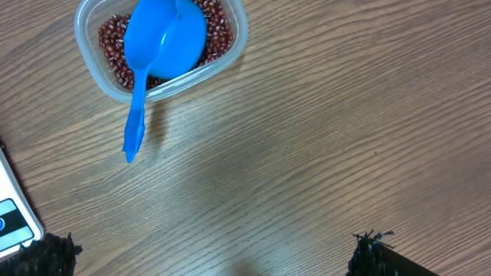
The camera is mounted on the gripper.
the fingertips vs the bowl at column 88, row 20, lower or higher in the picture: lower
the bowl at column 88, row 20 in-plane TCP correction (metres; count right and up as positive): -0.126, 0.069
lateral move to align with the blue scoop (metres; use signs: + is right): -0.045
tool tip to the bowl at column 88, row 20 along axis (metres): 0.234
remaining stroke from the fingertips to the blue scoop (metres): 0.201
